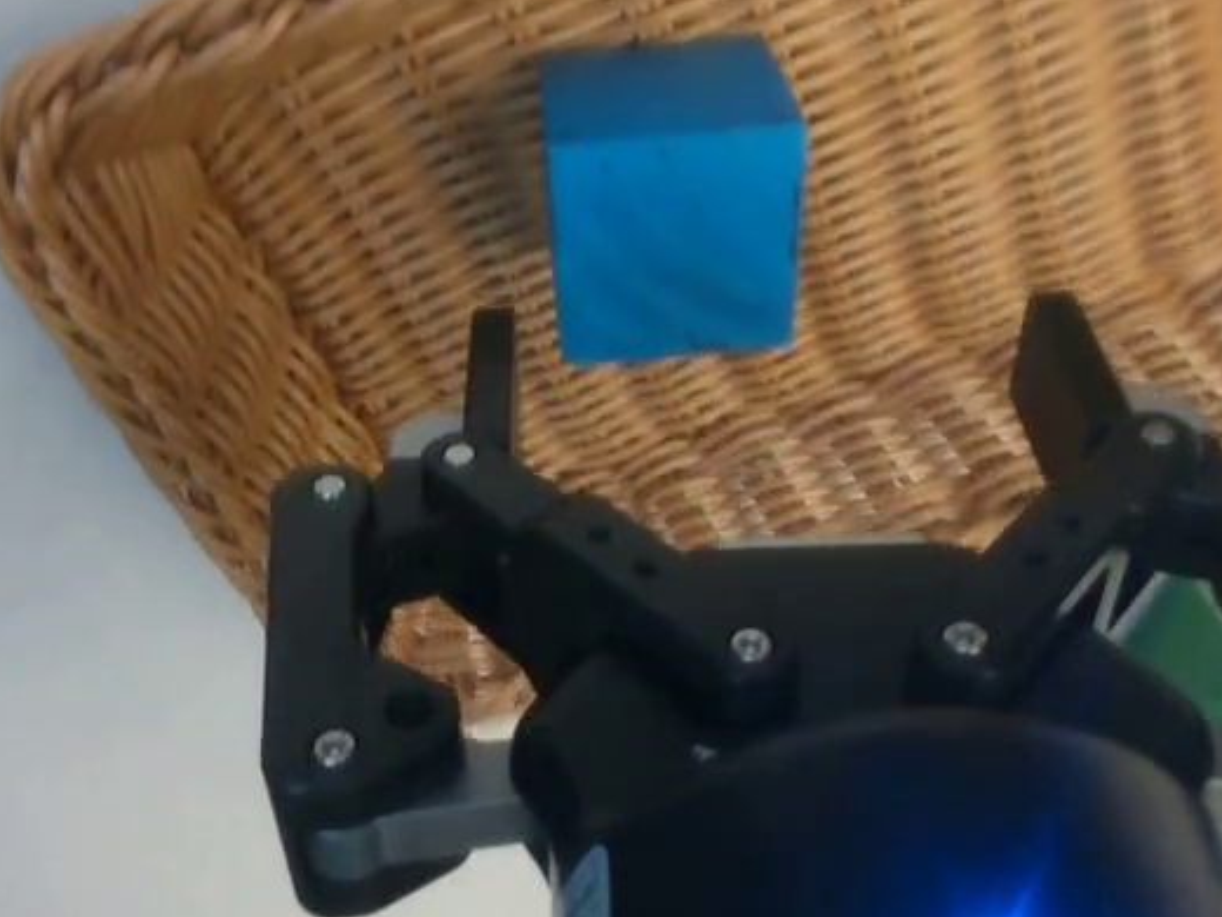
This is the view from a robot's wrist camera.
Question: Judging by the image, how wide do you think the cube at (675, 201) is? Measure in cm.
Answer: 5

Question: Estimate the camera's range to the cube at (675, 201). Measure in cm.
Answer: 28

